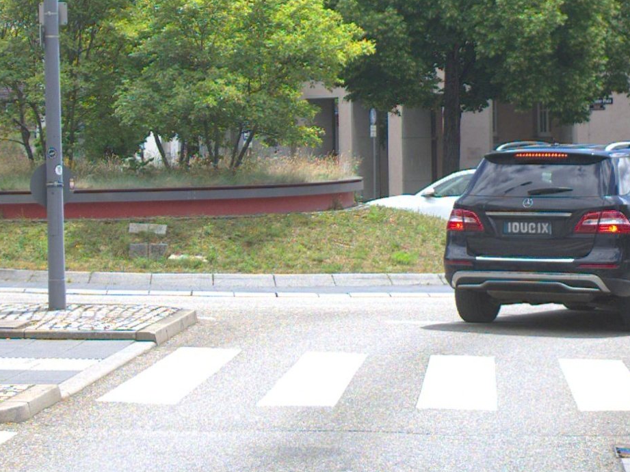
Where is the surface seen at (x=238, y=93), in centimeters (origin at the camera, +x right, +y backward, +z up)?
(-104, -3177, 192)

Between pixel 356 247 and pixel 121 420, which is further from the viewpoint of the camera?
pixel 356 247

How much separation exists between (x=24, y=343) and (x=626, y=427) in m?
6.49

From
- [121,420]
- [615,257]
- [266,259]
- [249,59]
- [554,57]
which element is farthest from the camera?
[554,57]

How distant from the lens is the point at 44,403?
13.8 meters

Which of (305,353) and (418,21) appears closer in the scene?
(305,353)

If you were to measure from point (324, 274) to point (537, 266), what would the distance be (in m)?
8.88

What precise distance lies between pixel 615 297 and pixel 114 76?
14.4 meters

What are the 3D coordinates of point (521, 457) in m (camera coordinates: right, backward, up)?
(1.08, -12.35, -1.15)

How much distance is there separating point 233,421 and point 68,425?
1.10 metres

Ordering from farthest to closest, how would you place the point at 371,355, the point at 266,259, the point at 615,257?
the point at 266,259
the point at 615,257
the point at 371,355

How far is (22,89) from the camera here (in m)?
33.2

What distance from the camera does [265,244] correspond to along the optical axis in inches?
1220

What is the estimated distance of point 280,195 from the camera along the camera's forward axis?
32.2 m

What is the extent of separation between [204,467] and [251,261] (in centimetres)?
1832

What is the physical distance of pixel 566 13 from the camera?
176 feet

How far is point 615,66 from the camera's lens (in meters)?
57.4

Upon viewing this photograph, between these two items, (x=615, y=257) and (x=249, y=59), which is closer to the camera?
(x=615, y=257)

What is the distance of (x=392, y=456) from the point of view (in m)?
12.3

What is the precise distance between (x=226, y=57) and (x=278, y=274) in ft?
12.8

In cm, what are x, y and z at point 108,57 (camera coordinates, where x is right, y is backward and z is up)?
(-302, -3418, 260)

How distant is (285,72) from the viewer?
3281cm

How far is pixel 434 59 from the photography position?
182ft
